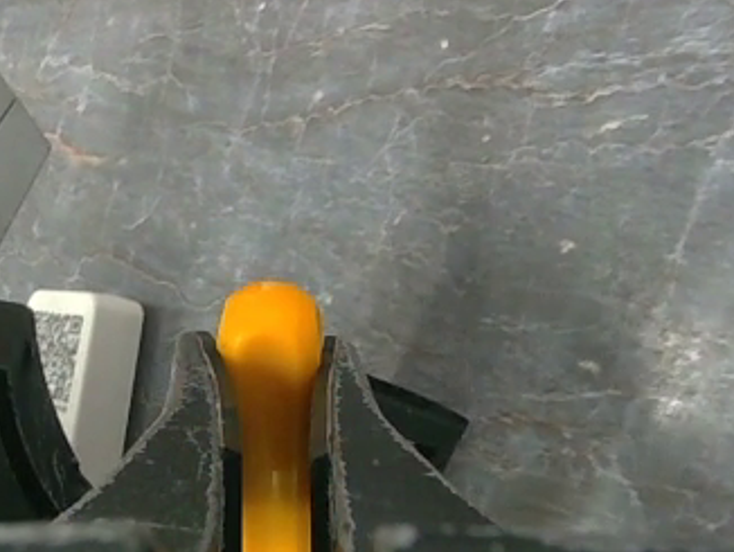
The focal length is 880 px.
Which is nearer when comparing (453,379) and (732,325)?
(732,325)

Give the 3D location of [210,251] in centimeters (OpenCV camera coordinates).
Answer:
(-4.6, -0.7, 25.4)

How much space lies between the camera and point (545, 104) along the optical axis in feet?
0.66

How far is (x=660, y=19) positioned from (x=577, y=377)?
0.08 meters

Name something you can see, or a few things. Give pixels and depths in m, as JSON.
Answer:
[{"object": "orange cylinder", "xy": [269, 334], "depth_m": 0.124}]

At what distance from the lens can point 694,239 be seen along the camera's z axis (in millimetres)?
178

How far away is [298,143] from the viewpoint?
0.797 feet

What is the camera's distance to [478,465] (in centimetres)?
19.5

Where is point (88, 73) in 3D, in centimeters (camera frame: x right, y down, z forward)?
(-10.0, -7.3, 30.6)

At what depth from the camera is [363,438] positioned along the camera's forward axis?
0.11 metres

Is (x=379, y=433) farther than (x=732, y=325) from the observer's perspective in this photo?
No

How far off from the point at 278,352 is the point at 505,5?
12.4 centimetres

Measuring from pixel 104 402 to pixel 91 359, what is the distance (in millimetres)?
14

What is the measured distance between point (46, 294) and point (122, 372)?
0.115 feet

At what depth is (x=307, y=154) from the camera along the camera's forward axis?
240mm

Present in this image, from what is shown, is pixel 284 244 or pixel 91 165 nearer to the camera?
pixel 284 244

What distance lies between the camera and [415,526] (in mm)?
84

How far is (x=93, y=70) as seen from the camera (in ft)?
1.00
